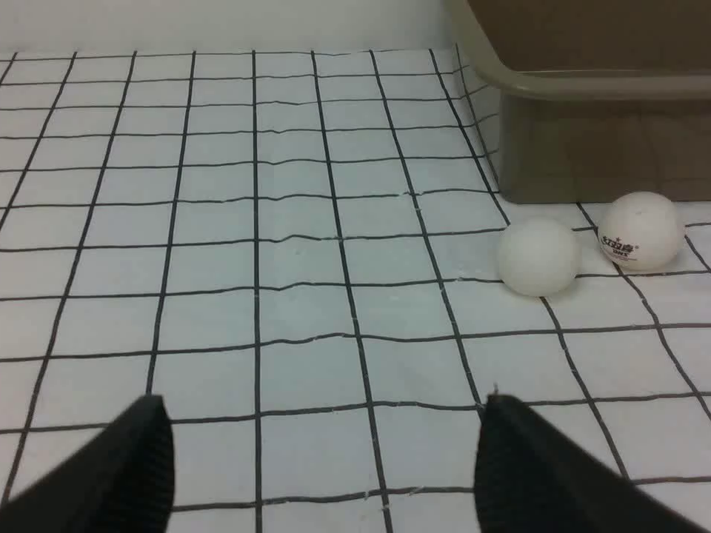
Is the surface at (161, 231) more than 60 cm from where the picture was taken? No
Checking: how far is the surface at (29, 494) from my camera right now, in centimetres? 8.1 cm
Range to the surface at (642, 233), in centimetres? 34.2 cm
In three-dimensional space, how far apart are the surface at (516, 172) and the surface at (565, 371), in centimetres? 12.8 cm
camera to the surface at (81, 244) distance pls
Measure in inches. 14.3 in
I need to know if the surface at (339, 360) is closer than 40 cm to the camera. Yes
